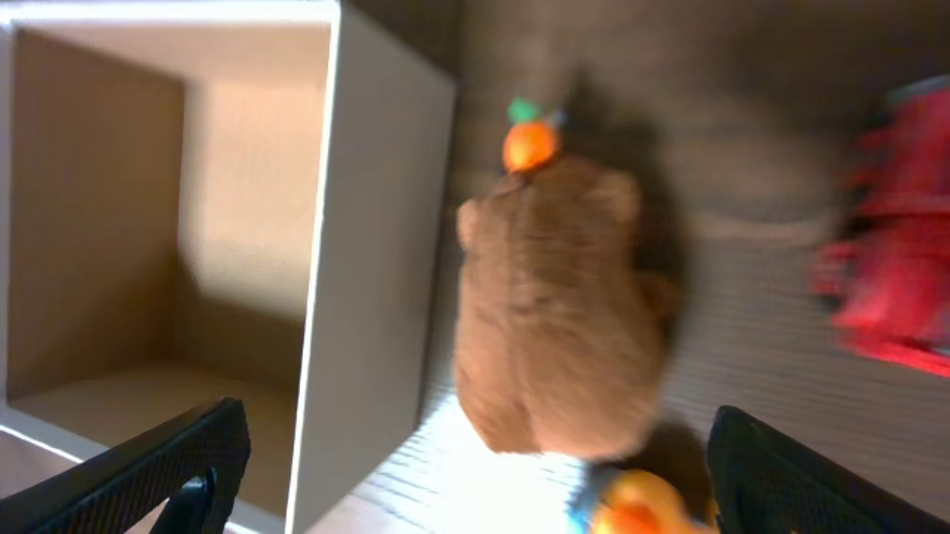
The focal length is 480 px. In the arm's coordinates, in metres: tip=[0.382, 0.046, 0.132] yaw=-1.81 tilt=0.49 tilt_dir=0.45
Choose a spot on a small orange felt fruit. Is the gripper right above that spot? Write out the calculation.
Small orange felt fruit: pixel (532, 143)
Spot straight below the gripper: (533, 364)
Offset right in the image: about -0.008 m
Offset up in the image: about 0.074 m
Image right, in the arm's axes = (cos(yaw), sin(yaw)) = (cos(-1.81), sin(-1.81)) = (-0.237, -0.972)
Image up, in the arm's axes = (-sin(yaw), cos(yaw)) = (0.972, -0.237)
Move = offset right * image right + offset up * image up = -0.008 * (-0.237, -0.972) + 0.074 * (0.972, -0.237) = (0.074, -0.010) m
Target = tip + move = (0.382, 0.046) + (0.074, -0.010) = (0.456, 0.036) m
Distance to move = sqrt(0.074^2 + (-0.010)^2) = 0.075 m
Lined up (within 0.02 m)? 0.075 >= 0.02, so no
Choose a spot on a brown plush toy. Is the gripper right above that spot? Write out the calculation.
Brown plush toy: pixel (561, 312)
Spot straight below the gripper: (533, 364)
Offset right in the image: about 0.007 m
Offset up in the image: about 0.016 m
Image right, in the arm's axes = (cos(yaw), sin(yaw)) = (cos(-1.81), sin(-1.81)) = (-0.237, -0.972)
Image up, in the arm's axes = (-sin(yaw), cos(yaw)) = (0.972, -0.237)
Move = offset right * image right + offset up * image up = 0.007 * (-0.237, -0.972) + 0.016 * (0.972, -0.237) = (0.014, -0.011) m
Target = tip + move = (0.382, 0.046) + (0.014, -0.011) = (0.396, 0.035) m
Distance to move = sqrt(0.014^2 + (-0.011)^2) = 0.018 m
Lined up (within 0.02 m)? 0.018 < 0.02, so yes
